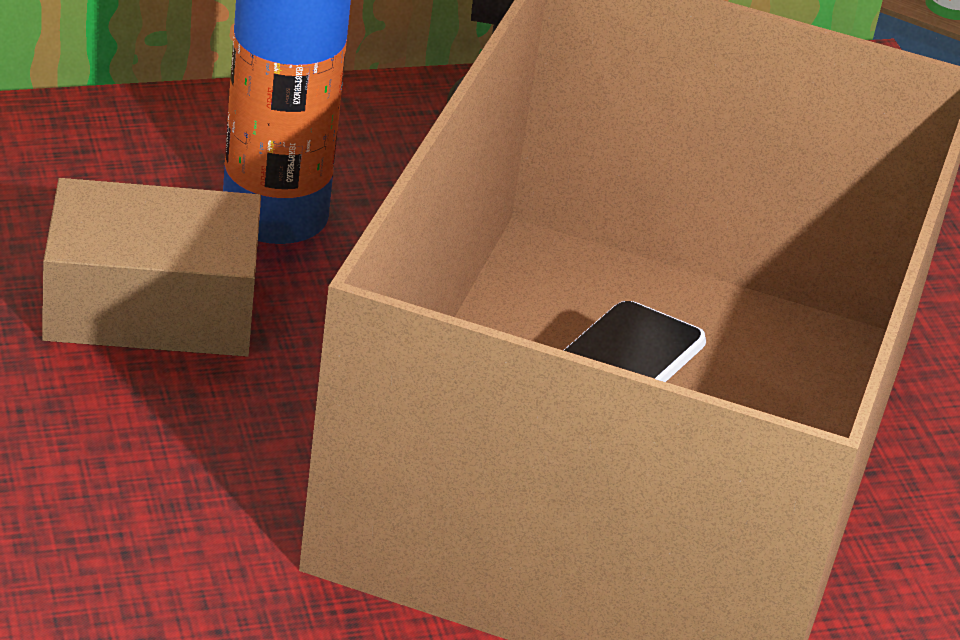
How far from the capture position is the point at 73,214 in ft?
5.500

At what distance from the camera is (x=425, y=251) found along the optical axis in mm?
1591

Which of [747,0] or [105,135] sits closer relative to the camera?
[105,135]

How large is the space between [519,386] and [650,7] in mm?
396

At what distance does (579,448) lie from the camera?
1.415m

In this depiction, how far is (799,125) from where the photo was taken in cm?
171.6

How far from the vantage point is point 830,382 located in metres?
1.737

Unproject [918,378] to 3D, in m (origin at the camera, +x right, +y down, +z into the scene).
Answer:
(0.300, 0.040, 1.757)

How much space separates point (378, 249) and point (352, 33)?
0.576 m

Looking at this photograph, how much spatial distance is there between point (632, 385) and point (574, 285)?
41.5cm

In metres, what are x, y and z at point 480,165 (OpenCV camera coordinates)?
(0.000, -0.101, 1.676)

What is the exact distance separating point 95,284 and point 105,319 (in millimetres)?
29

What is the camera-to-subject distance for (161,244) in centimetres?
166.3

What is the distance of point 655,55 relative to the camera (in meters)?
1.721

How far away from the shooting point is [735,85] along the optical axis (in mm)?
1714

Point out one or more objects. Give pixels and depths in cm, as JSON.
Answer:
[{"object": "box", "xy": [150, 267], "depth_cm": 164.3}]

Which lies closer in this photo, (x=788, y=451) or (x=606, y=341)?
(x=788, y=451)

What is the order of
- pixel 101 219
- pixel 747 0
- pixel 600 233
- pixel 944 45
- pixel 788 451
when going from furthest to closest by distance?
pixel 944 45 > pixel 747 0 > pixel 600 233 > pixel 101 219 > pixel 788 451
